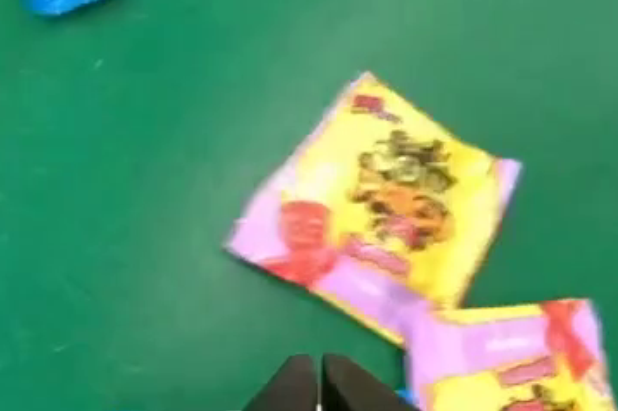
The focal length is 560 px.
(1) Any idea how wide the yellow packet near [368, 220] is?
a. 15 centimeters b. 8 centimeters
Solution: b.
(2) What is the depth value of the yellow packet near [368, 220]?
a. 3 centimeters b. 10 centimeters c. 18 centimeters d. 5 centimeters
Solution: c.
